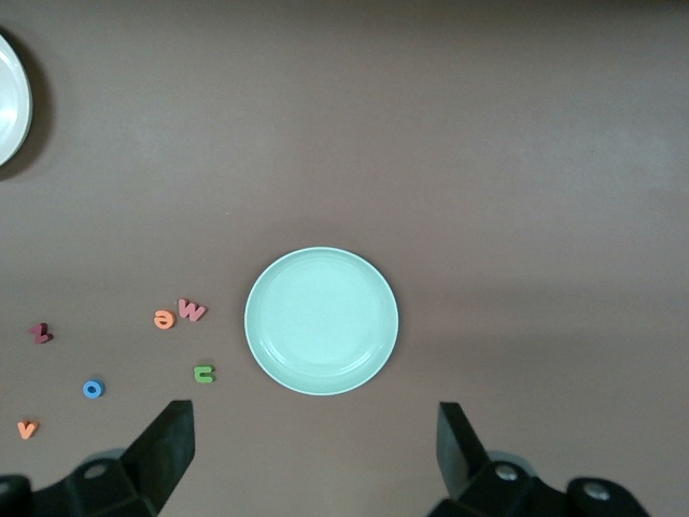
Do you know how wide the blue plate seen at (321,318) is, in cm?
19.9 cm
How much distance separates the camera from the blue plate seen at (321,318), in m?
0.561 m
